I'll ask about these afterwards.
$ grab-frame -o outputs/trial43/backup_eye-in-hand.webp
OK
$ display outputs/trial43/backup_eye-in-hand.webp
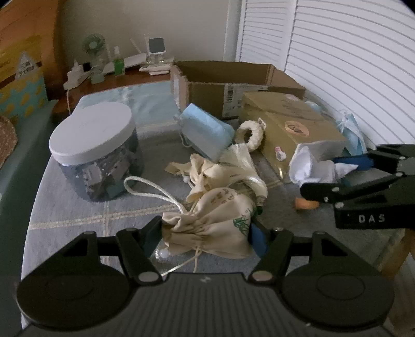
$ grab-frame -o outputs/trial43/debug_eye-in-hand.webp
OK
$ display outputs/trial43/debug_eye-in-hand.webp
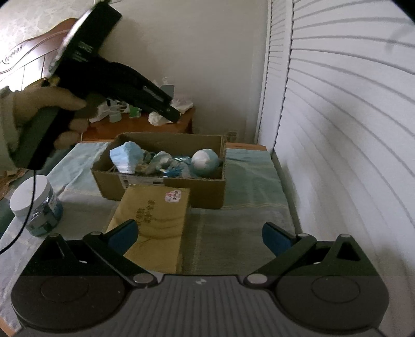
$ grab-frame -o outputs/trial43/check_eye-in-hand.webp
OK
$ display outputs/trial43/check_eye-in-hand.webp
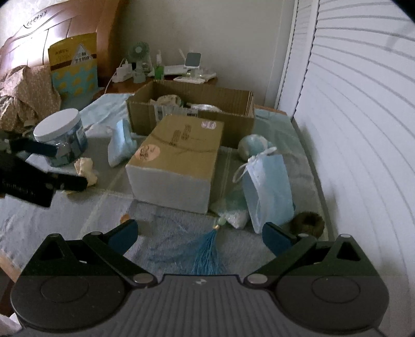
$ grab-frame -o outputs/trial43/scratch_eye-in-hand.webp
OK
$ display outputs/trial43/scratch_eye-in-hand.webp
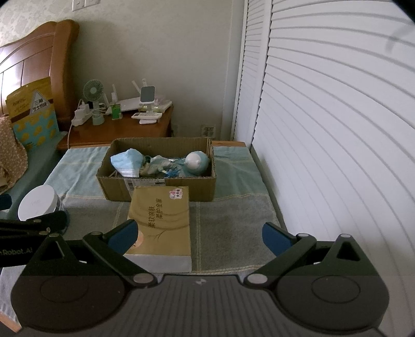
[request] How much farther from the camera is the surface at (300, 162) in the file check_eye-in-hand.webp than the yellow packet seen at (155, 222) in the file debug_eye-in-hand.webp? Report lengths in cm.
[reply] 9.0
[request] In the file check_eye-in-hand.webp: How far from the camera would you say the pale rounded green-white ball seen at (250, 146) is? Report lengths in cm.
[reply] 27.7
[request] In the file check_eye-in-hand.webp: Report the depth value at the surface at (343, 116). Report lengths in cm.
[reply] 23.5
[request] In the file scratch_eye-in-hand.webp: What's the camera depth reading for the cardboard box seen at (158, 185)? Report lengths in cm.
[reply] 33.6
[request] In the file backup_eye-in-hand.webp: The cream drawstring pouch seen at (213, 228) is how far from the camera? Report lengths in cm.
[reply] 12.9
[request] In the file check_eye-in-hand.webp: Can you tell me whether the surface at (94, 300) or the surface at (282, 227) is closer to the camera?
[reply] surface at (94, 300)
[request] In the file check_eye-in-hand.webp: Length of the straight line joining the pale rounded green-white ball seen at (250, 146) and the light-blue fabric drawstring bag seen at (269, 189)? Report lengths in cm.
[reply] 10.1
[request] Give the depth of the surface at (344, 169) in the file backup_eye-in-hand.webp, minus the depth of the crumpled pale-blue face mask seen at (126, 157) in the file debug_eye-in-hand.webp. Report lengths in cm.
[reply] -9.5
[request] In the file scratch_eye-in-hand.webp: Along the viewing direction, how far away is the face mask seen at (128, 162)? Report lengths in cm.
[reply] 31.8
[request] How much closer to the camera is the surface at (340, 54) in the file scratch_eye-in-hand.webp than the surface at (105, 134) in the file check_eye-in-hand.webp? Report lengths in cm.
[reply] 18.6
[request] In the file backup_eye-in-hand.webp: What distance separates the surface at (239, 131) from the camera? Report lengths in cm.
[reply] 25.2
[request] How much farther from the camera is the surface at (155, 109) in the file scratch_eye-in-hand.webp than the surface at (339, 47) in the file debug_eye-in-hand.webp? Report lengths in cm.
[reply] 66.0
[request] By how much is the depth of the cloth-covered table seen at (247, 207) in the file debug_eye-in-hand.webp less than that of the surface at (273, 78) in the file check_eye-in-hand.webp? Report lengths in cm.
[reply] 53.8
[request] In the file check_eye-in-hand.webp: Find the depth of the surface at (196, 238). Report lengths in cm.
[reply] 20.3
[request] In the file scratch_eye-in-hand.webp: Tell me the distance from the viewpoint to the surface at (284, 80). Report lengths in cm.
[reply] 33.8
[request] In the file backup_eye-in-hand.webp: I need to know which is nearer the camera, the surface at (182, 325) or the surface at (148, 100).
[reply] surface at (182, 325)
